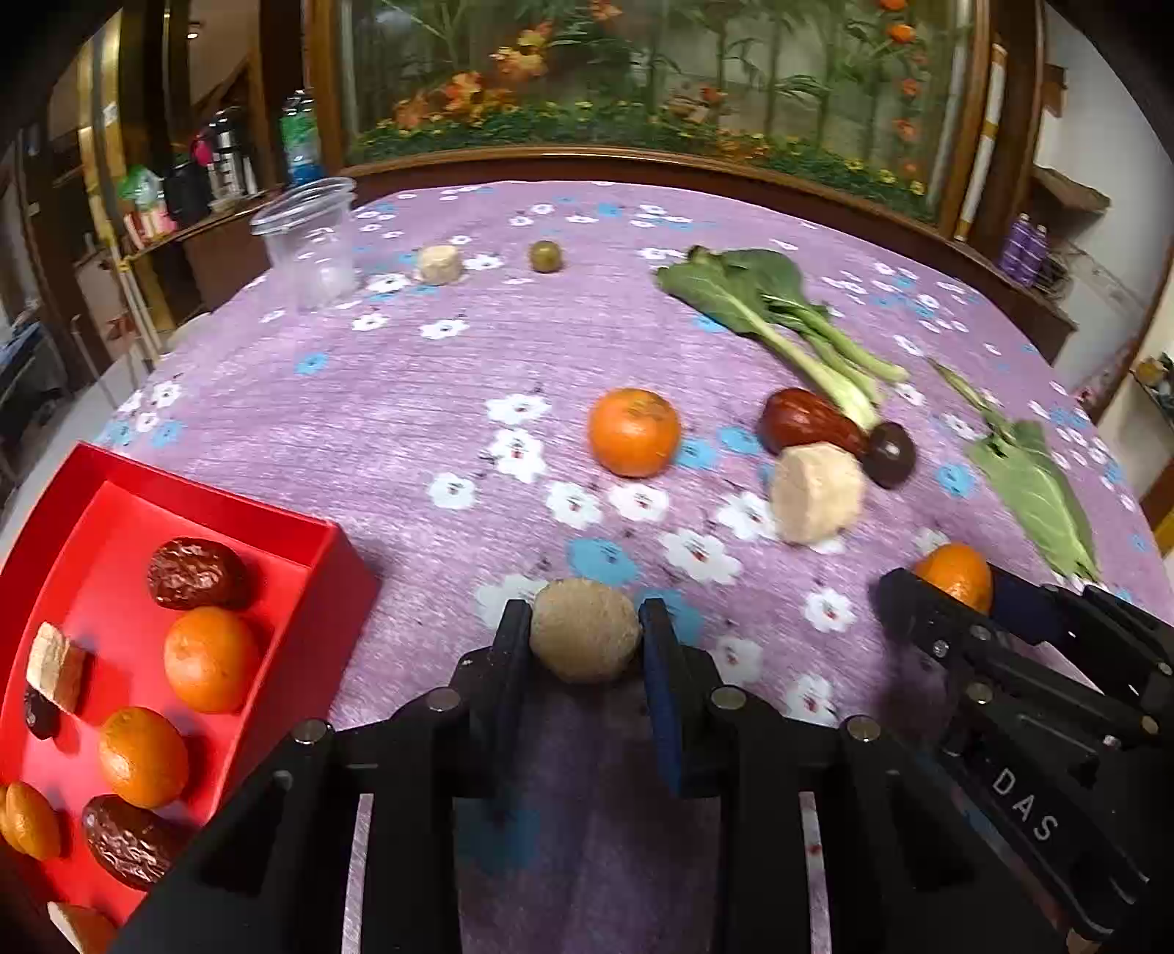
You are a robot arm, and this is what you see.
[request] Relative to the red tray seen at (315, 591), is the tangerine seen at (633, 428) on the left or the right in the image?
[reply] Right.
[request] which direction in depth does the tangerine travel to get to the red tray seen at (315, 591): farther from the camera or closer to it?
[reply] Closer.
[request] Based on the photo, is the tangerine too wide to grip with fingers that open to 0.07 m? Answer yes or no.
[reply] No.
